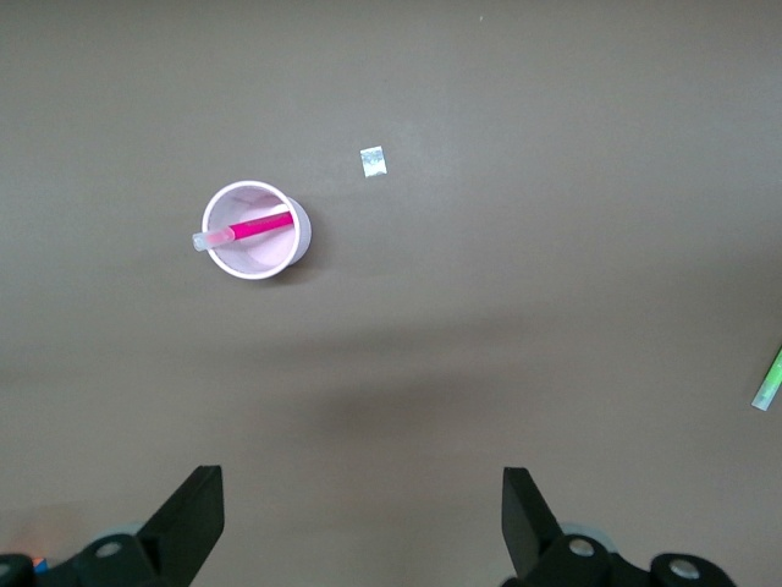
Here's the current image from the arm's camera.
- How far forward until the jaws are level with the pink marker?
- 27.5 cm
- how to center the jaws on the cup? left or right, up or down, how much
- left: 13.7 cm / up: 7.7 cm
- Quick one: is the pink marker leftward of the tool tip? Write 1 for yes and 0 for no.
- 1
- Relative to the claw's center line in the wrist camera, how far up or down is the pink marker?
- up: 9.4 cm
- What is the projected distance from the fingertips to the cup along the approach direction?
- 36.6 cm
